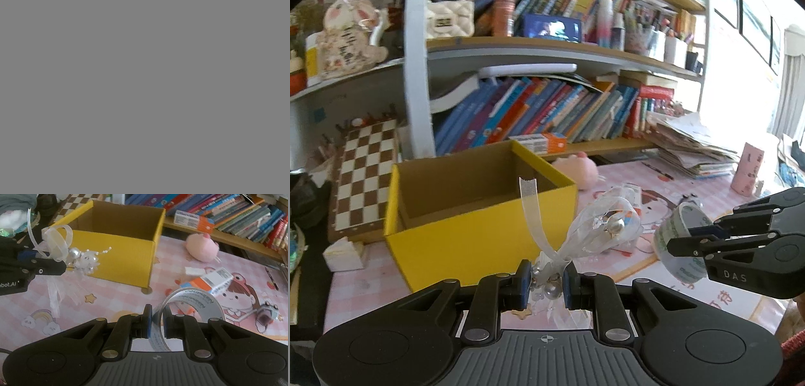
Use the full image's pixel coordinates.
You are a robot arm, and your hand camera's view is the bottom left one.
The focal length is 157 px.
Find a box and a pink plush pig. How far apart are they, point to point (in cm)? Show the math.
Box: at (123, 256), depth ≈ 30.1 cm
Pink plush pig: at (202, 248), depth ≈ 41.7 cm
Offset in the image plane ≈ 19.4 cm
Depth offset = 41.7 - 30.1 = 11.6 cm
Straight-line distance = sqrt(offset in the image plane^2 + depth offset^2) = sqrt(19.4^2 + 11.6^2) = 22.6 cm
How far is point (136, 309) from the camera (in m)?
0.303
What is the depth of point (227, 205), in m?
0.518
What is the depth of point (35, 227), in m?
0.433
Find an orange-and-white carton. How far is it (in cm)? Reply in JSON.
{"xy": [211, 281], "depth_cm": 31.9}
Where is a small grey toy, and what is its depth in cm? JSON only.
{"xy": [266, 313], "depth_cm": 28.7}
